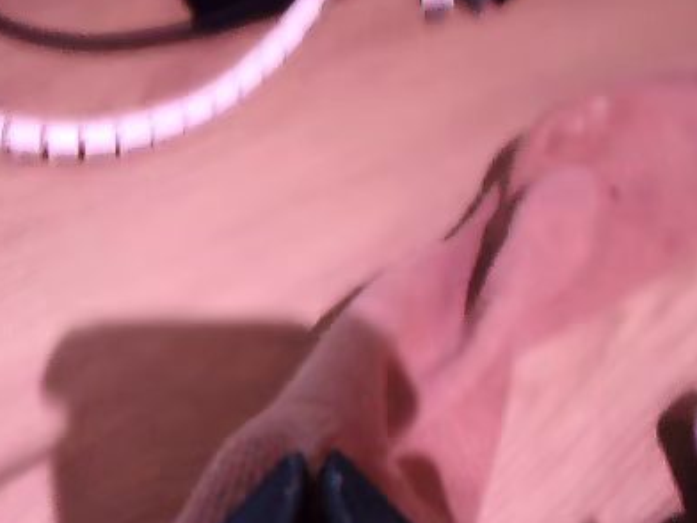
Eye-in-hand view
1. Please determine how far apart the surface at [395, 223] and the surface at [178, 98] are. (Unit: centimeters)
Straight line: 9.0 cm.
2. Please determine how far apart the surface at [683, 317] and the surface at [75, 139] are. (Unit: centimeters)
Straight line: 20.5 cm.
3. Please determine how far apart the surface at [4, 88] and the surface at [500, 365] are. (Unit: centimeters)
Straight line: 19.8 cm.
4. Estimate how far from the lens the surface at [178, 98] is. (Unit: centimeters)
Approximately 28.8 cm.
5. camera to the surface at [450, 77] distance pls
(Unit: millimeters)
About 303 mm.
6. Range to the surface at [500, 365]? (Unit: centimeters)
24.3 cm, roughly.
